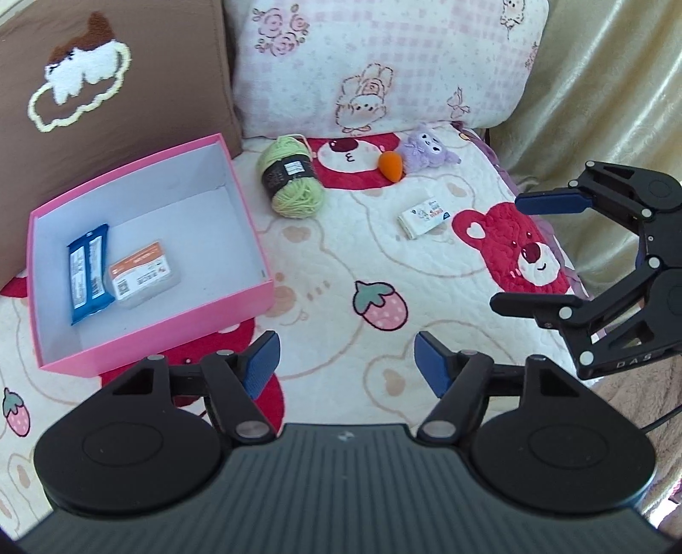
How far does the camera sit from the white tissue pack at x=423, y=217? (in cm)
47.0 cm, roughly.
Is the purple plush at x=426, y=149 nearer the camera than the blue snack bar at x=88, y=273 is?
No.
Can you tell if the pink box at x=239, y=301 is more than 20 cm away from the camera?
Yes.
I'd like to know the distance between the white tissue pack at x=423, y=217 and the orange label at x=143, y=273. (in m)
It comes to 0.399 m.
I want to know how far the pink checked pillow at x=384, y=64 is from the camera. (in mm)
Somewhere near 432 mm.
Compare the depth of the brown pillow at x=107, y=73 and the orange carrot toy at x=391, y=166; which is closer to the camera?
The brown pillow is closest.
